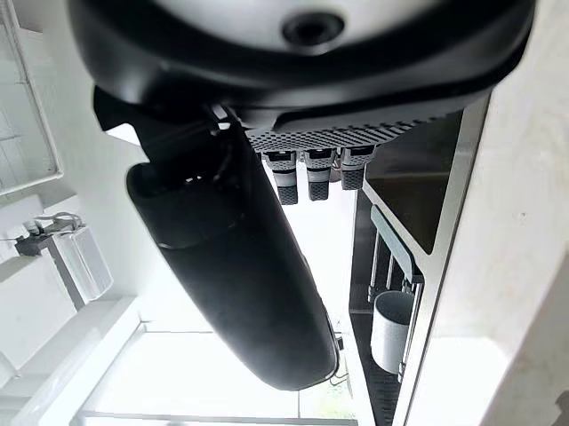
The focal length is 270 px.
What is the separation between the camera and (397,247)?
35.2 centimetres

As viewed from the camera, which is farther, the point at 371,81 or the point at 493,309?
the point at 493,309

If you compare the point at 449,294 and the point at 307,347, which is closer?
the point at 307,347

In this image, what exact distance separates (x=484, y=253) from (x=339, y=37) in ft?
0.725

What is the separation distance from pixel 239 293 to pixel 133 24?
0.054 m

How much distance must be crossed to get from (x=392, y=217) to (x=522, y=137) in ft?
0.677

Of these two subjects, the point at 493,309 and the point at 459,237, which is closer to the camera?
the point at 493,309

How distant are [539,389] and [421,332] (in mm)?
116

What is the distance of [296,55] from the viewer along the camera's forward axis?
0.045 m

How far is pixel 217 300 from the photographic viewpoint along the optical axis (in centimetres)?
6.5

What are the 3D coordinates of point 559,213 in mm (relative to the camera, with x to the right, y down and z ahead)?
(151, -5, 145)

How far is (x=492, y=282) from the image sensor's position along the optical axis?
0.193 meters

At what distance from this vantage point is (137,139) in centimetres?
5.4

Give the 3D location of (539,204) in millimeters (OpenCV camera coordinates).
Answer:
(151, -10, 157)

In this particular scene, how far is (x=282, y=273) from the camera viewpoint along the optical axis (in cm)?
6.4

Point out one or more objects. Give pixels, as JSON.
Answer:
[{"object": "cup", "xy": [389, 327]}]

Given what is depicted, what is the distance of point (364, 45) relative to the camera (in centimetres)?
4.4

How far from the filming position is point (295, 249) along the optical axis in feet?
0.217
